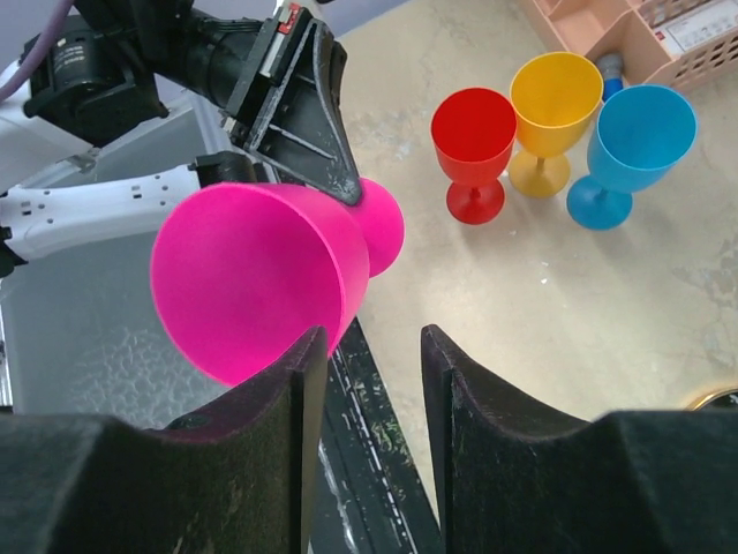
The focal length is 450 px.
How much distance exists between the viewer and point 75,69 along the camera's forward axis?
0.31 m

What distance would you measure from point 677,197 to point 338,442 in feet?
1.65

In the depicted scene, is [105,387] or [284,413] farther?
[105,387]

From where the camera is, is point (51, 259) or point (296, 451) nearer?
point (296, 451)

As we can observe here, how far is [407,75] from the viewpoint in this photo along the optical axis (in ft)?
2.17

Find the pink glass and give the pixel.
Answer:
[248, 283]

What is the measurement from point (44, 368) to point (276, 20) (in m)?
0.66

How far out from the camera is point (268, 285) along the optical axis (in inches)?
8.74

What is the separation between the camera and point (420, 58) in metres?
0.66

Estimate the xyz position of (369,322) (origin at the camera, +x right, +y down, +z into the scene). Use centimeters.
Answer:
(-0.9, 5.1, 58.8)

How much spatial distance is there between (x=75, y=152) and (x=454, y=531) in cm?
42.0

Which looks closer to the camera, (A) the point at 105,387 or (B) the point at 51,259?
(A) the point at 105,387

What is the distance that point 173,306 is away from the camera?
19.0 centimetres

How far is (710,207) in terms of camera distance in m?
0.52

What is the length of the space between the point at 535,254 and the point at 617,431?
556 mm

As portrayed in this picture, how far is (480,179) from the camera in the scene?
0.46 meters

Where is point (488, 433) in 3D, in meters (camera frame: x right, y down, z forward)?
(0.015, 0.020, 0.061)

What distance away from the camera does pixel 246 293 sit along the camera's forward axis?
21.6 centimetres
